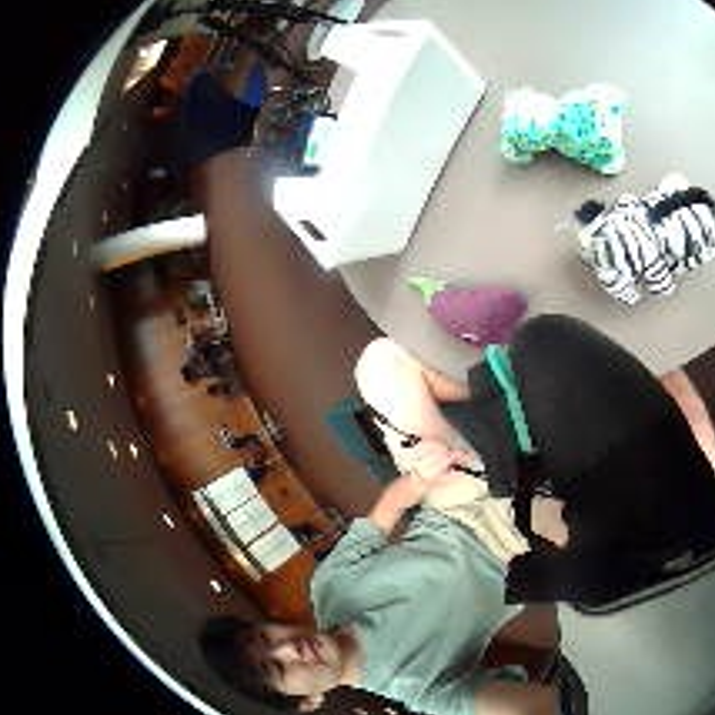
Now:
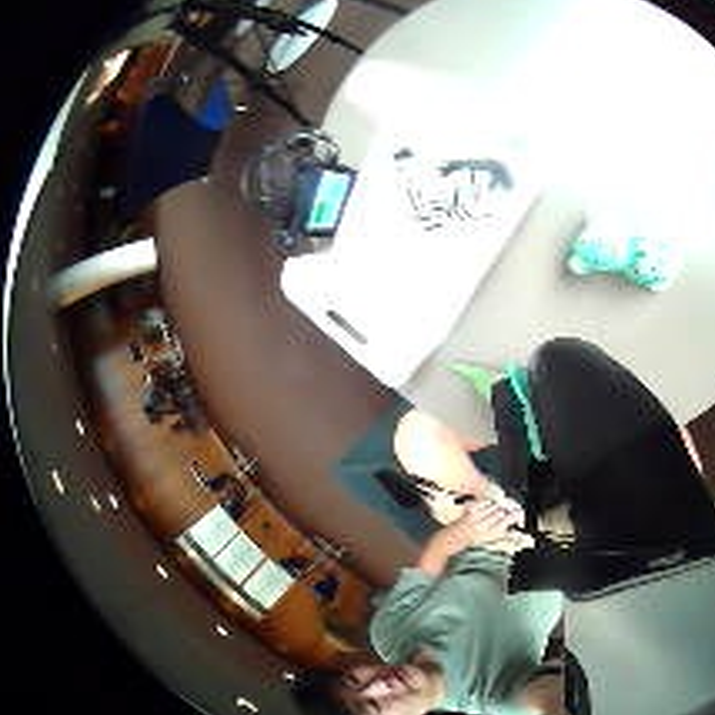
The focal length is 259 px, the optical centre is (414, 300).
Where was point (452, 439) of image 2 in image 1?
[412, 373]
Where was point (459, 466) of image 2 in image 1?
[415, 405]
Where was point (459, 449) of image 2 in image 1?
[418, 386]
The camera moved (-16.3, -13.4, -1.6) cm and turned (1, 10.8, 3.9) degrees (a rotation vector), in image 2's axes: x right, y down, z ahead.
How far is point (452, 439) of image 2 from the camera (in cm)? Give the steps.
Match in image 1: (412, 373)
Lens distortion: too large to triangulate
Depth ≈ 48.6 cm
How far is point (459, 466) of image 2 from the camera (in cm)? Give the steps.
Match in image 1: (415, 405)
Lens distortion: too large to triangulate
Depth ≈ 47.1 cm
